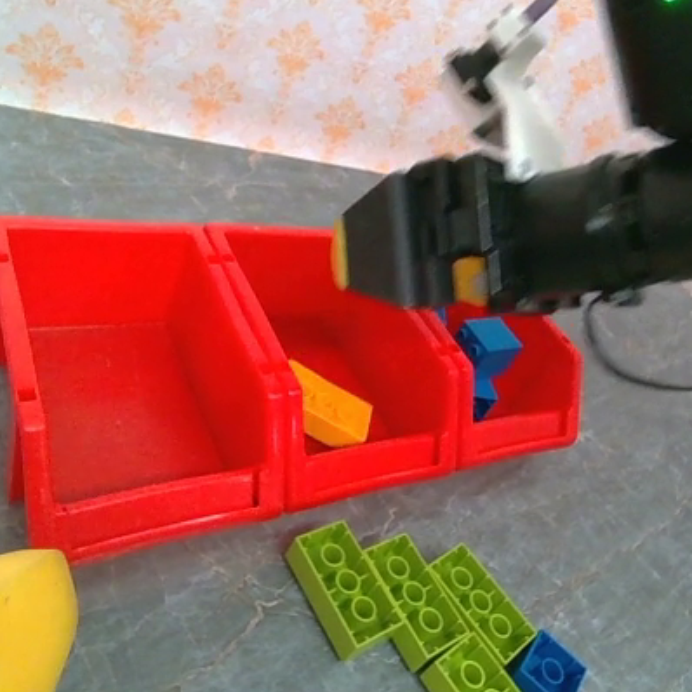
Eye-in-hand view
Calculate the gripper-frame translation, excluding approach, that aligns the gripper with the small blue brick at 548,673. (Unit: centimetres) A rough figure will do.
right 8 and down 26
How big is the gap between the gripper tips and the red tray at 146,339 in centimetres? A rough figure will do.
38
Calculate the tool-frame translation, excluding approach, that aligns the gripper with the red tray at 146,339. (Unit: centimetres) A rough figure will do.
left 17 and down 13
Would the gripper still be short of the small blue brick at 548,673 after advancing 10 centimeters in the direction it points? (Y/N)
Y
